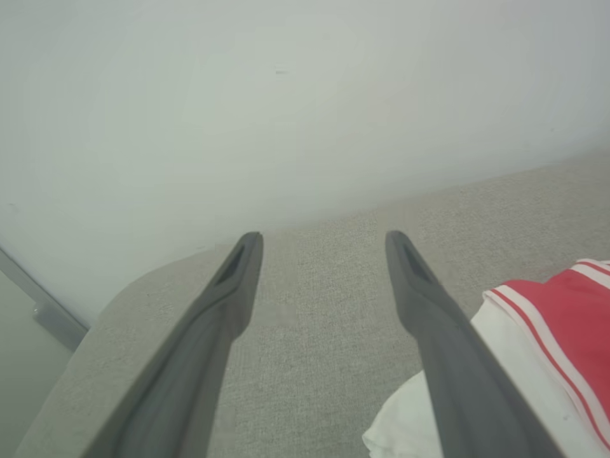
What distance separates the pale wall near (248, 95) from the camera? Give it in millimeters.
456 millimeters
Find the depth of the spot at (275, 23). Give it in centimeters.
40.3 centimeters
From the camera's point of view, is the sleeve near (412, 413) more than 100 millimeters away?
yes
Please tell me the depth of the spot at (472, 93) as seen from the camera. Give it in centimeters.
43.8 centimeters
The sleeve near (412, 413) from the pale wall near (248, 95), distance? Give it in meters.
0.435 meters
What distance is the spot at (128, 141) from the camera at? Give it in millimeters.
502 millimeters
